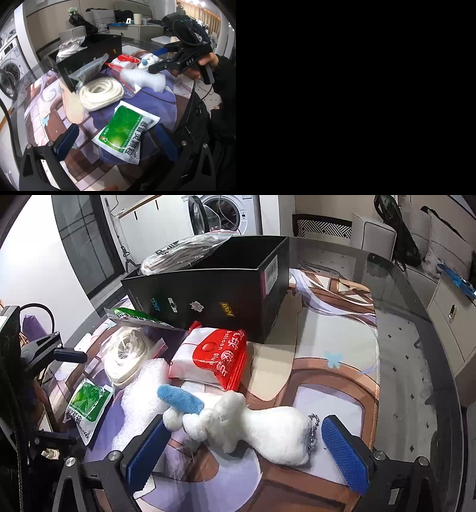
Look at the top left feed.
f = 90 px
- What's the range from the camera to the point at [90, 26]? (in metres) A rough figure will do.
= 0.85
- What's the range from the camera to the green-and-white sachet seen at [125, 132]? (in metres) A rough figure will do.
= 0.11
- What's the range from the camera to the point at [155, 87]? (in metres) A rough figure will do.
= 0.16
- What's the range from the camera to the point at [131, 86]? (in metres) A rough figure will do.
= 0.16
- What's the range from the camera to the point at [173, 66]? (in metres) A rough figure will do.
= 0.13
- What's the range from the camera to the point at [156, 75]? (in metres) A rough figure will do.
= 0.17
